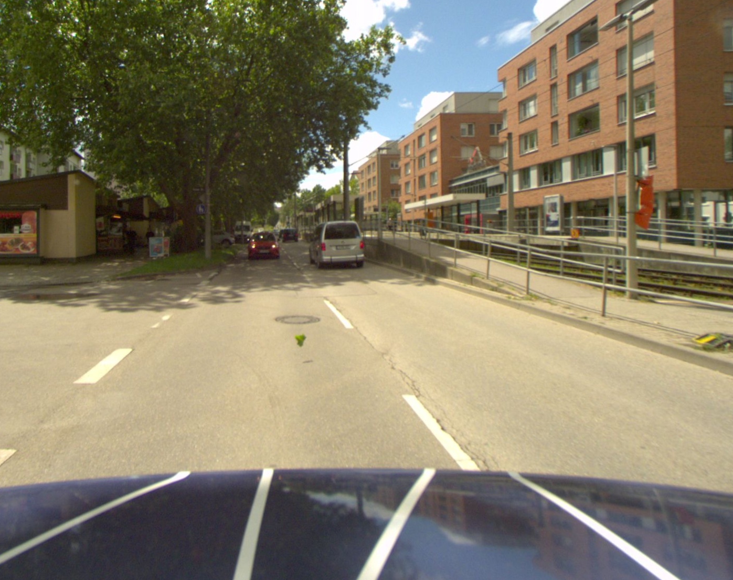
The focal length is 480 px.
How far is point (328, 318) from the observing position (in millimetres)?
8801

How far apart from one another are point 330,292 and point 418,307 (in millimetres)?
2891

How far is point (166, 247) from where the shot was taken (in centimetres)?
2320

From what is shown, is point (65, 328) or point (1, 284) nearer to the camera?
point (65, 328)

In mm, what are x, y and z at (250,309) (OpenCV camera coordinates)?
(-2533, 425, 9965)

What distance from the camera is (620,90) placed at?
30428mm

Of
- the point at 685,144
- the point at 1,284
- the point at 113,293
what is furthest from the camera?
the point at 685,144

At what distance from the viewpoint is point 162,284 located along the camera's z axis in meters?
14.2

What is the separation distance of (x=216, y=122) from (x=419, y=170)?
46.7 m

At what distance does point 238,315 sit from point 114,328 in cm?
241

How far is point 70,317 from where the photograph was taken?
8.62 metres

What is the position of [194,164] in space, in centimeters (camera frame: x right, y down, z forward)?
(-889, -634, 2267)

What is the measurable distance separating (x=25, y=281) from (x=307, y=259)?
43.3 ft

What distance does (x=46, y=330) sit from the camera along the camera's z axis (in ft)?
24.5

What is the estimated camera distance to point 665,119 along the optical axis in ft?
91.9

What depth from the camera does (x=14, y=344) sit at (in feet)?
21.2

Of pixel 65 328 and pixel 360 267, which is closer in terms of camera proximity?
pixel 65 328

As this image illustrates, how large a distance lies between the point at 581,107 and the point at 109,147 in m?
30.4

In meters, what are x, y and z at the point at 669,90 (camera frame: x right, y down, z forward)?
(15.30, -10.60, 27.66)

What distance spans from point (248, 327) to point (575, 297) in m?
6.39

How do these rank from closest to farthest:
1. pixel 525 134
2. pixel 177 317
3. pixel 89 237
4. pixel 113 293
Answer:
1. pixel 177 317
2. pixel 113 293
3. pixel 89 237
4. pixel 525 134

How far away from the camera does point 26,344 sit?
21.3 feet

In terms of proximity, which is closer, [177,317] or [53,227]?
[177,317]
